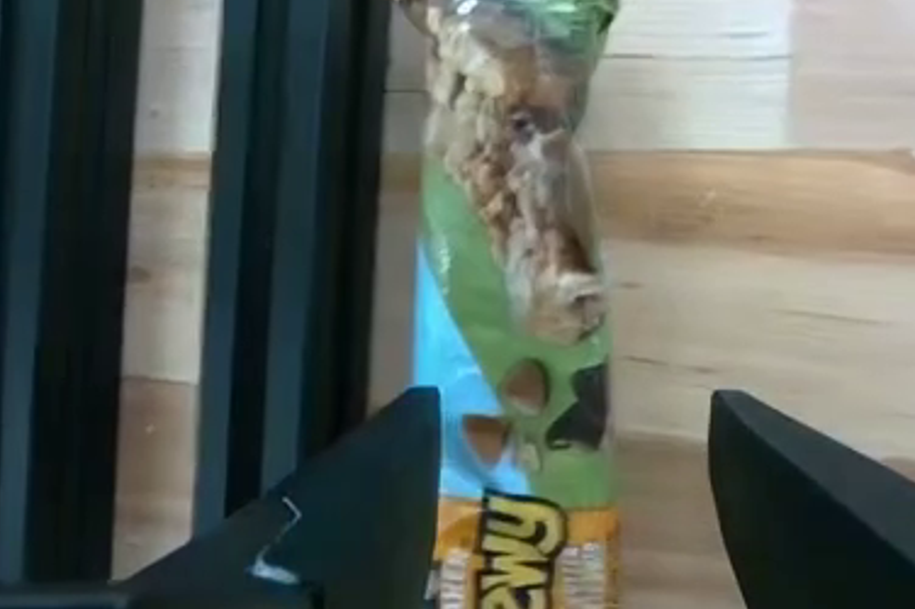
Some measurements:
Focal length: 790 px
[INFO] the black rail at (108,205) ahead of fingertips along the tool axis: 5cm
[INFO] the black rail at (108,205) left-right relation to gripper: left
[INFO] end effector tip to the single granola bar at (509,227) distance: 3cm
